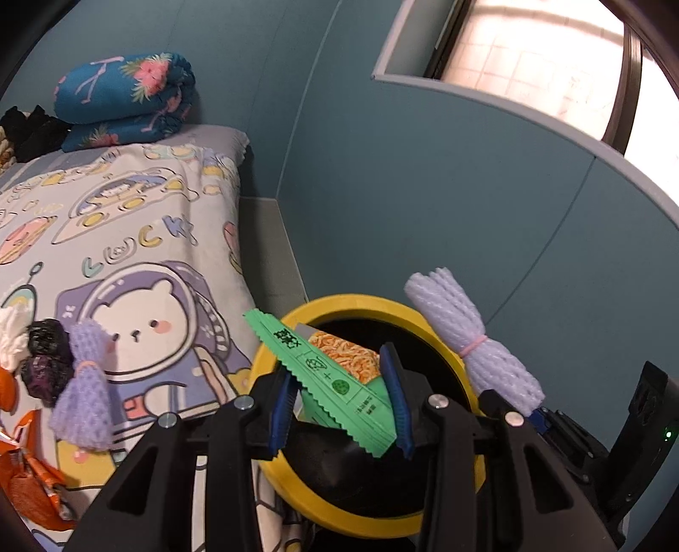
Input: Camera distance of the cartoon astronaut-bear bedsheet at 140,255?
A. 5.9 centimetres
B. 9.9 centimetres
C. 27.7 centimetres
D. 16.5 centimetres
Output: C
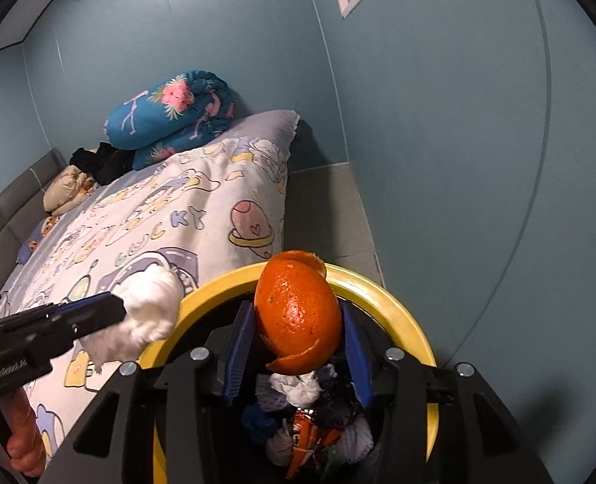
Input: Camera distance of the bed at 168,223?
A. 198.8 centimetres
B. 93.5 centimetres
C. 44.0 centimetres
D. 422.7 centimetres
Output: C
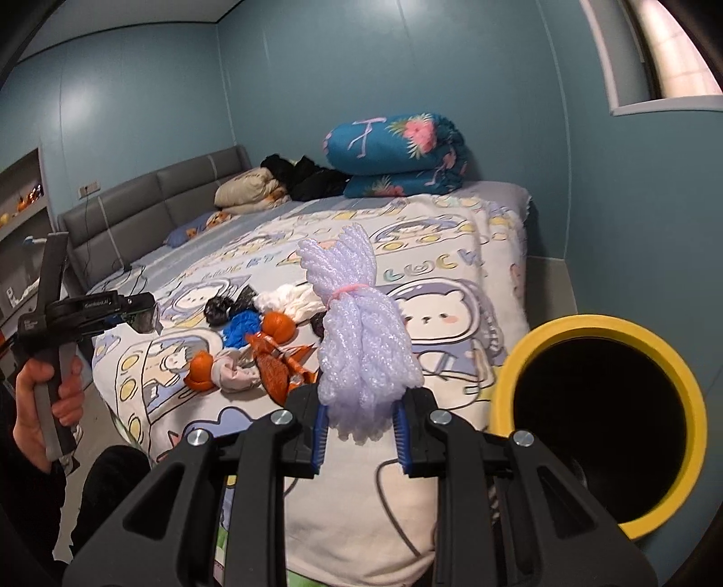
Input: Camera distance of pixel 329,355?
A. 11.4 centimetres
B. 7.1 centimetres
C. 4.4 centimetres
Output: A
